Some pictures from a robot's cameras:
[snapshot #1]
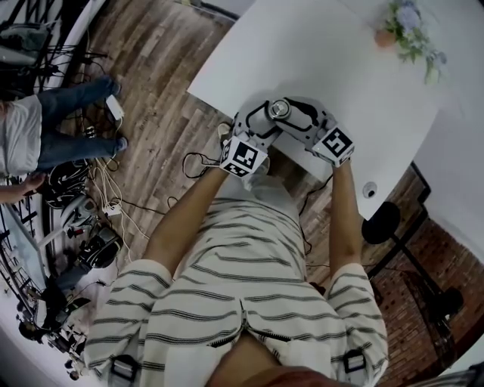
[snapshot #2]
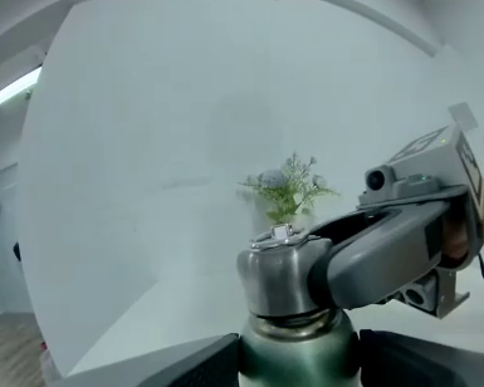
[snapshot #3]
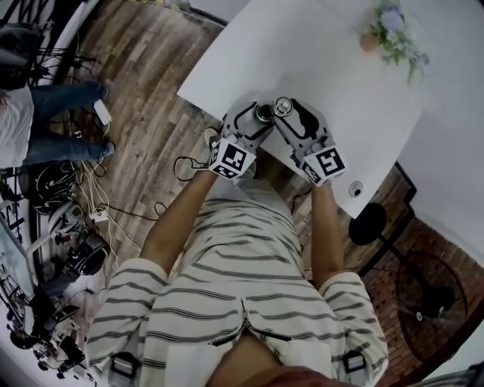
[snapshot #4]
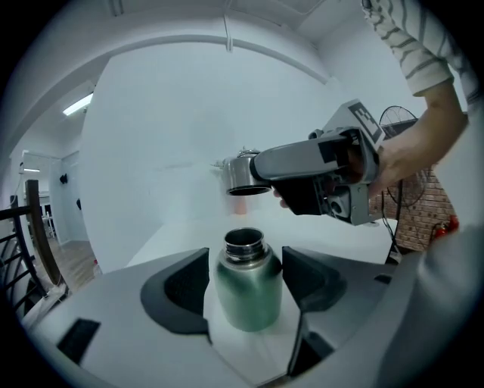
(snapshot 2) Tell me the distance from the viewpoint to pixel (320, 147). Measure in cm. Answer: It's roughly 64.0 centimetres from the lens.
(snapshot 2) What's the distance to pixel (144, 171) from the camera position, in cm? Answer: Looks like 59.2 centimetres.
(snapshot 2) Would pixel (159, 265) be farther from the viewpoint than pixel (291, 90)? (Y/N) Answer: N
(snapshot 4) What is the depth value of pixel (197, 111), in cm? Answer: The depth is 51.8 centimetres.
